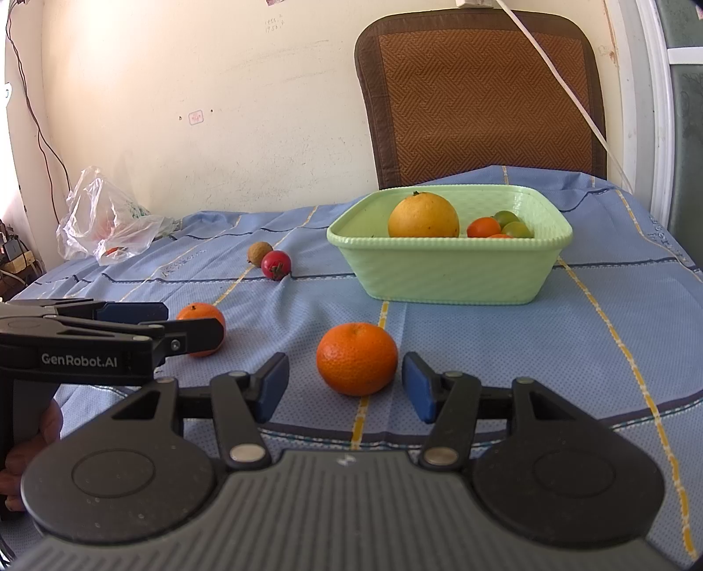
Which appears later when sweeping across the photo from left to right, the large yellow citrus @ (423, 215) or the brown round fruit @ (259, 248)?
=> The large yellow citrus
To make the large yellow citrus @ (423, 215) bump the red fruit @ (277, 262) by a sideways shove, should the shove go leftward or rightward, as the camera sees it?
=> Leftward
